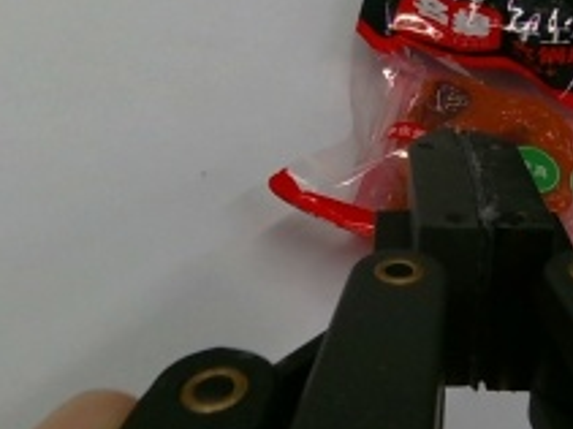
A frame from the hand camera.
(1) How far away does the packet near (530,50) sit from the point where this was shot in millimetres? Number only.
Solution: 214
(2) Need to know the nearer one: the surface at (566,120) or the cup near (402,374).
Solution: Not in view.
